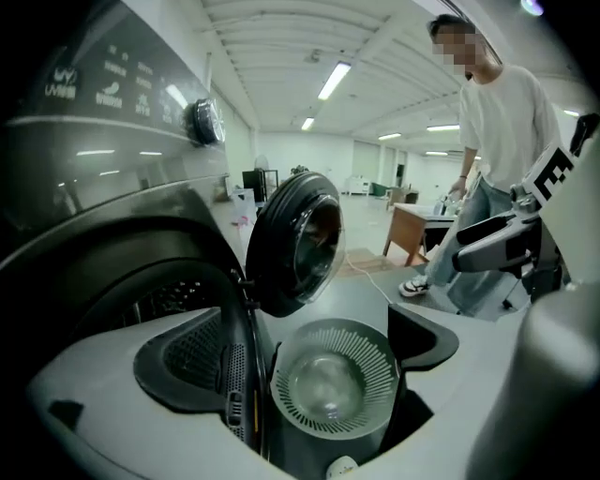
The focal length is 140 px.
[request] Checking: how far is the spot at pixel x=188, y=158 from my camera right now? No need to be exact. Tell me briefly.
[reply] Somewhere near 103 mm.
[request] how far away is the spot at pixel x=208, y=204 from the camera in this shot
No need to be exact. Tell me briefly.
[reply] 152 mm or so.
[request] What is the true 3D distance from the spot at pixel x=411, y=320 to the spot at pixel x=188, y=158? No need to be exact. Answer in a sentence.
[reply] I get 224 mm.
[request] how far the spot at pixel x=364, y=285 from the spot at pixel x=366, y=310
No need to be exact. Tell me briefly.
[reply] About 215 mm, straight-line.
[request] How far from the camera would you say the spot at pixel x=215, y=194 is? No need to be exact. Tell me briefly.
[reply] Maybe 170 mm.
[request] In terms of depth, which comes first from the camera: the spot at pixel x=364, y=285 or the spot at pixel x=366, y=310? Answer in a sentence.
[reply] The spot at pixel x=366, y=310 is nearer.
